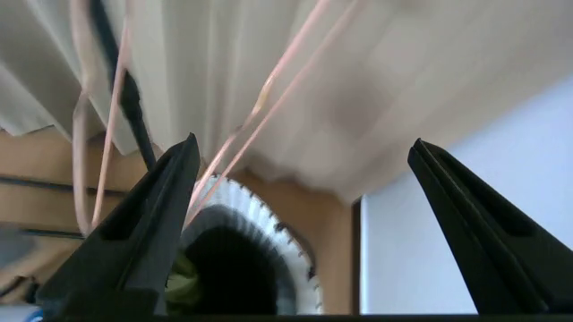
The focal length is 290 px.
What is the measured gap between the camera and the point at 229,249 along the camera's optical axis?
997 millimetres

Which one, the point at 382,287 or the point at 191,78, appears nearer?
the point at 191,78

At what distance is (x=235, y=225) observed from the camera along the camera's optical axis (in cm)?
94.3

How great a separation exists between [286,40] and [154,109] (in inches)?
18.97

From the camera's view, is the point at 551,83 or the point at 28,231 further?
the point at 28,231

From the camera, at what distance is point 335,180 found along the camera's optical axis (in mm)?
1190

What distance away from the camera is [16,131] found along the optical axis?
3.163 feet

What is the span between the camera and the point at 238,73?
735 millimetres

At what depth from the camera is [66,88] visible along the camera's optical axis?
31.83 inches

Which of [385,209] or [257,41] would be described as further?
[385,209]

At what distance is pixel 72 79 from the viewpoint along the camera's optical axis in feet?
2.613

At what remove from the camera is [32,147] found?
0.980 m

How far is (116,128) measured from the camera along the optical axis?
39.13 inches

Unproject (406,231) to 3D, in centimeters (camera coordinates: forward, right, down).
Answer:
(93.1, 39.8, 22.6)

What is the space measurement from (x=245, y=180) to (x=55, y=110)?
66.8 centimetres

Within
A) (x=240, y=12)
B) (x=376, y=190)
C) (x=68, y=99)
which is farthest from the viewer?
(x=376, y=190)

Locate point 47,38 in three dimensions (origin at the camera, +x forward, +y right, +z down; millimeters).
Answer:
(656, -531, -278)

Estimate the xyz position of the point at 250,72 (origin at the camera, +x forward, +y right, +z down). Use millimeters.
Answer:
(727, -80, -221)

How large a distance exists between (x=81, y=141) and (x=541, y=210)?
1.319 m

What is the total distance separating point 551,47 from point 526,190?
0.927ft

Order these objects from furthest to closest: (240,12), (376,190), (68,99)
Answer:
1. (376,190)
2. (68,99)
3. (240,12)

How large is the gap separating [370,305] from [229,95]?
85.0 cm

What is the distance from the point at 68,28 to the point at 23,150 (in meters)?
0.589
